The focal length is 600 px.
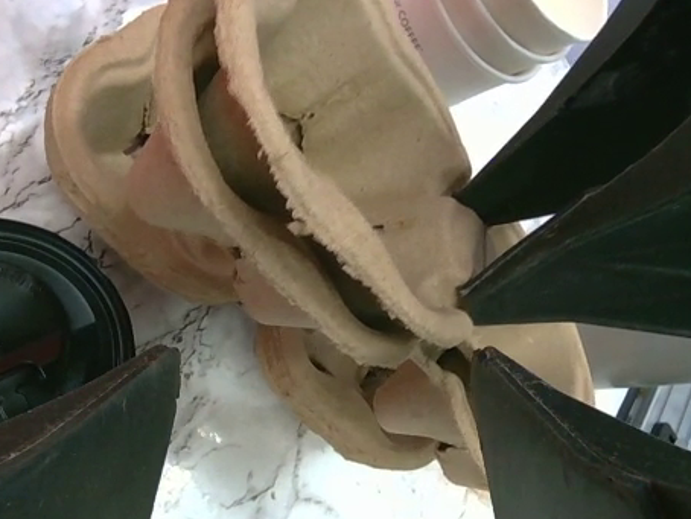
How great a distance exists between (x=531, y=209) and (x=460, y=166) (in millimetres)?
27

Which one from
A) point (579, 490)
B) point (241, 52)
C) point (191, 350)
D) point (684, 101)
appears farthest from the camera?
point (191, 350)

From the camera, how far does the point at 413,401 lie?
18.5 centimetres

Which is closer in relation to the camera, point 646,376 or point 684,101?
point 684,101

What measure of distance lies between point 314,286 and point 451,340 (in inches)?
1.41

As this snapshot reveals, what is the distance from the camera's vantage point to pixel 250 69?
0.104m

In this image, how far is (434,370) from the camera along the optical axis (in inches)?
6.63

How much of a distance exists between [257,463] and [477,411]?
15.9 centimetres

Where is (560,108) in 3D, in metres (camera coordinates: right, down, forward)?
(0.058, -0.040, 0.160)

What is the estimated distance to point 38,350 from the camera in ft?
0.696

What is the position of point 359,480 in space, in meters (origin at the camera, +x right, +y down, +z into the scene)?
(0.008, 0.117, 0.309)

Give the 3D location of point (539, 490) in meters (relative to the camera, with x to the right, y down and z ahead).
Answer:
(0.033, 0.039, 0.098)

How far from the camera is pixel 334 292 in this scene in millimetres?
139

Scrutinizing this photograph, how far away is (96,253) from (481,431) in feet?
0.599

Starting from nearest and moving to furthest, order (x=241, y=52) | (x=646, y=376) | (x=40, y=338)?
(x=241, y=52), (x=40, y=338), (x=646, y=376)

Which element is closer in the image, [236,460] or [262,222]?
[262,222]

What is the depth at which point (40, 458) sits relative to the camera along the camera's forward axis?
8.3 cm

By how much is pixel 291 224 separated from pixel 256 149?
0.017m

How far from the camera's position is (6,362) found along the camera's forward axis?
8.07 inches

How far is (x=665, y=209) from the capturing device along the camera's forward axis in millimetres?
122

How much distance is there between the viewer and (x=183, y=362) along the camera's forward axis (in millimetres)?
265

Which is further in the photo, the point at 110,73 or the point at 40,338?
the point at 40,338

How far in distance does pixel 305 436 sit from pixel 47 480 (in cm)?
21.7
